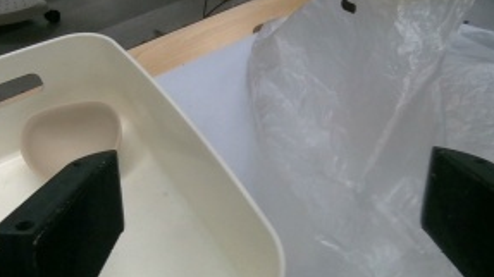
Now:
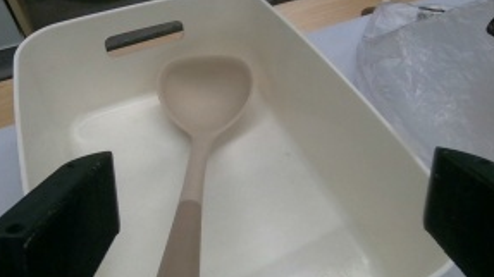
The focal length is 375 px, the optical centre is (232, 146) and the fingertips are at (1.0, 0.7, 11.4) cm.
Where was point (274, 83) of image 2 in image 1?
[143, 122]
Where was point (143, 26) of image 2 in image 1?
out of view
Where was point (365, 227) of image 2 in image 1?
[236, 264]
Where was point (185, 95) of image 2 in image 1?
[53, 148]
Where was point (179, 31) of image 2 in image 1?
[40, 83]
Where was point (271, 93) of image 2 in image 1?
[144, 132]
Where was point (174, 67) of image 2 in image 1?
[38, 121]
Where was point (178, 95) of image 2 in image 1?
[45, 149]
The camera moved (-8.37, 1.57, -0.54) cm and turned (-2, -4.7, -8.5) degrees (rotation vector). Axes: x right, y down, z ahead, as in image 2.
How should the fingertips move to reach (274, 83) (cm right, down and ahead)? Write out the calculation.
Match in image 1: (143, 122)
Lens distortion: small
Without the rotation = (143, 122) rotated by (2, 4.7, 8.5) degrees = (180, 99)
Shift in x = 180 - 274 = -94 px
Pixels from centre = 180 - 232 = -52 px
Depth = (focal length × move right - pixels from centre × move ahead) / shift = (375 × (-8.37) - (-52) × (-0.54)) / (-94) = (-3138.75 - 28.08) / (-94) = -3166.83 / (-94) = 33.7 cm
Right of the camera = (x - centre x) × depth / focal length = (274 - 232) × 33.7 / 375 = 3.8 cm
Down from the camera = (y - centre y) × depth / focal length = (83 - 146) × 33.7 / 375 = -5.7 cm
From the fingertips = (right, down, depth) - fingertips = (3.8, -5.7, 33.7) - (1.0, 0.7, 11.4) = (2.8, -6.4, 22.3) cm
Is that point where the fingertips would close? no
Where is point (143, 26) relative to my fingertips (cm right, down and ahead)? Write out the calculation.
Match in image 1: out of view, so can't triangulate
Depth ≈ 31.7 cm
Right of the camera = (x - centre x) × depth / focal length = (143 - 232) × 31.7 / 375 = -7.5 cm
Down from the camera = (y - centre y) × depth / focal length = (26 - 146) × 31.7 / 375 = -10.1 cm
From the fingertips = (right, down, depth) - fingertips = (-7.5, -10.1, 31.7) - (1.0, 0.7, 11.4) = (-8.5, -10.8, 20.3) cm
Is that point where the fingertips would close? no
